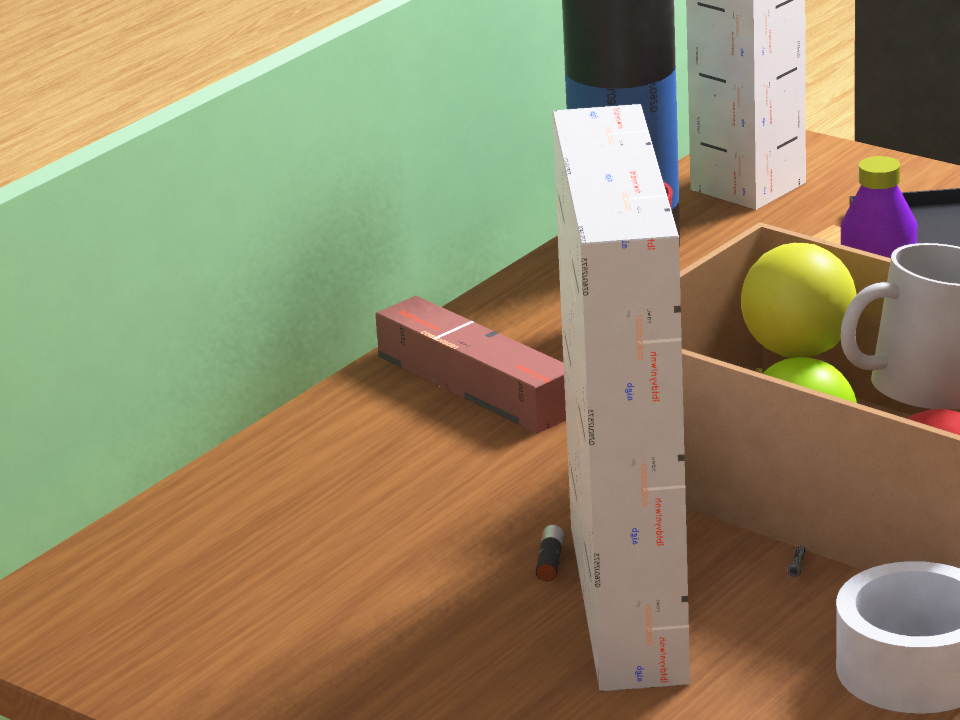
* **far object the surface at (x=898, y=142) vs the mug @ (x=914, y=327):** the surface at (x=898, y=142)
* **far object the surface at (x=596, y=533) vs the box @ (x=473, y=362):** the box @ (x=473, y=362)
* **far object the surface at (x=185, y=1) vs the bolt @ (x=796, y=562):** the surface at (x=185, y=1)
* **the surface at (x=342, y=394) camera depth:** 7.3 ft
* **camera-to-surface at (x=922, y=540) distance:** 6.3 ft
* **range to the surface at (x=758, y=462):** 6.5 ft
